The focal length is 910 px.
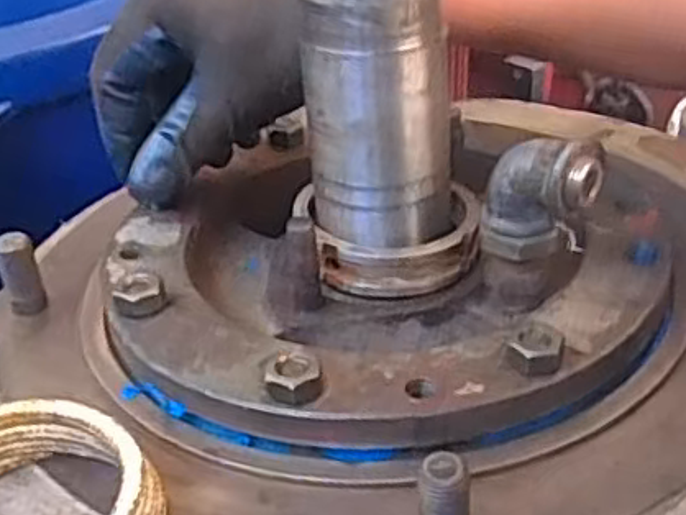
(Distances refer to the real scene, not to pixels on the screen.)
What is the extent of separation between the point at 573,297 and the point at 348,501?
121mm

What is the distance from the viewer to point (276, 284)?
1.331 feet

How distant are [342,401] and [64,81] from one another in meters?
0.385

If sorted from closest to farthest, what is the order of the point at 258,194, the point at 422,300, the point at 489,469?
the point at 489,469, the point at 422,300, the point at 258,194

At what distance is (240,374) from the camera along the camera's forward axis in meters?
0.333

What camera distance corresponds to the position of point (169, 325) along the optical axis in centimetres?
35.9

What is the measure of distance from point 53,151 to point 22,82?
0.187 ft

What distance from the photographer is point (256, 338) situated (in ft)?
1.146

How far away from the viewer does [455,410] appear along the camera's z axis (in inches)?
12.12

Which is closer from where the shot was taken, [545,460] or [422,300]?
[545,460]

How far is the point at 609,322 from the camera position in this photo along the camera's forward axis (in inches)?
13.41

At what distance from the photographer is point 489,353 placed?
33.0 cm

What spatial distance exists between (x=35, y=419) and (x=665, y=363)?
23.3 centimetres

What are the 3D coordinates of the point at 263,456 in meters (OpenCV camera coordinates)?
(-0.028, 0.070, 0.321)

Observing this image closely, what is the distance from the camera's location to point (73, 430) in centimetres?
32.7

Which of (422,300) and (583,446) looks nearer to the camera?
(583,446)

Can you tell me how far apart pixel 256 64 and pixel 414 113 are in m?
0.083

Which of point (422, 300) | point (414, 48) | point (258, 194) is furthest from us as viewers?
point (258, 194)

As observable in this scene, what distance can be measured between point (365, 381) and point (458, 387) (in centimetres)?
3.3

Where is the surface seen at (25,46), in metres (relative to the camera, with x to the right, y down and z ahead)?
(-0.201, -0.134, 0.592)

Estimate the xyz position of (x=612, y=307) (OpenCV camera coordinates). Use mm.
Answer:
(104, 19, 349)

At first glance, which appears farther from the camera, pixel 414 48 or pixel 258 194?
pixel 258 194

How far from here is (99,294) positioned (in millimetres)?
396
